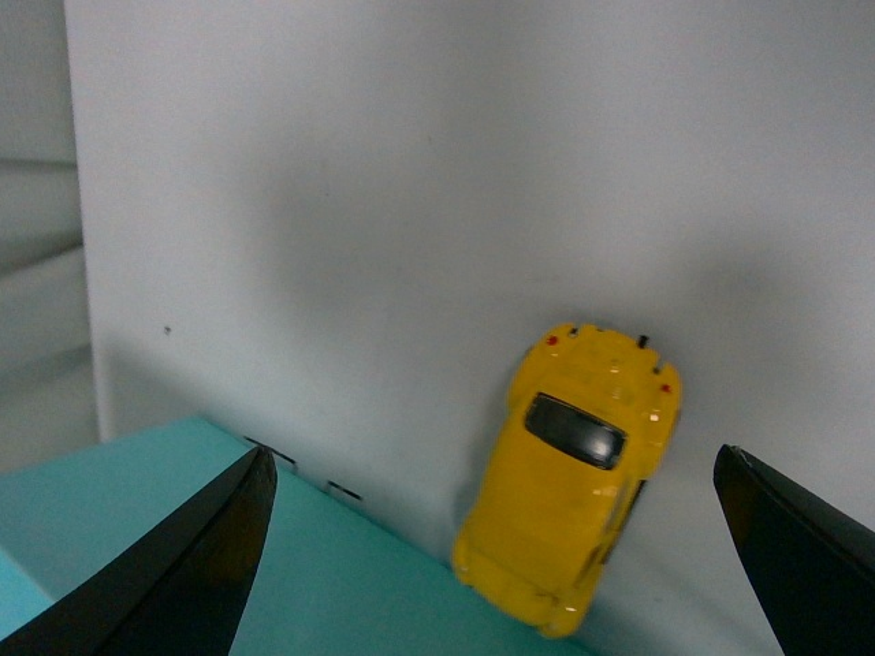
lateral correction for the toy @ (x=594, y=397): Right
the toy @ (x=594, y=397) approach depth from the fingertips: 3.7 centimeters
